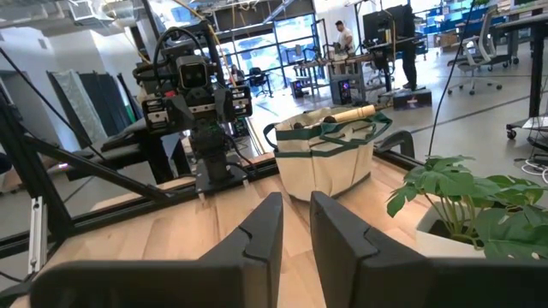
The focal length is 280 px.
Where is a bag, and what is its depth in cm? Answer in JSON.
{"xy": [324, 152], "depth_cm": 45.0}
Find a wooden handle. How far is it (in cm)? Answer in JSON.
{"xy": [362, 112], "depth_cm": 48.7}
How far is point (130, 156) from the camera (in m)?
1.081
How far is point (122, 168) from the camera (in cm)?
108.5
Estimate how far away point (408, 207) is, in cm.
44.3
